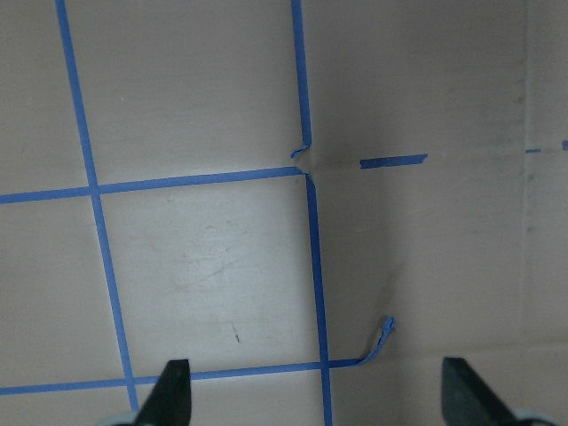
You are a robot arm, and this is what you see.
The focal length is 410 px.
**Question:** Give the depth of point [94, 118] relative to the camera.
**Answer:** 44.5 centimeters.

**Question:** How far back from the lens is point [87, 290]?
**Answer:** 48.5 centimeters.

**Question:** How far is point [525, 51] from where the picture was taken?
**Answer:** 43.2 centimeters.

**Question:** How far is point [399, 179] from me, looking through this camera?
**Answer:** 45.9 centimeters.

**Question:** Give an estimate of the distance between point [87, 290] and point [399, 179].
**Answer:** 38.5 centimeters.

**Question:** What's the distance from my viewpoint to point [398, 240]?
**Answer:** 47.3 centimeters.

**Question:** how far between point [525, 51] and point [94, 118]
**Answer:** 46.6 centimeters.

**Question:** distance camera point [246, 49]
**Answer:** 43.1 centimeters.

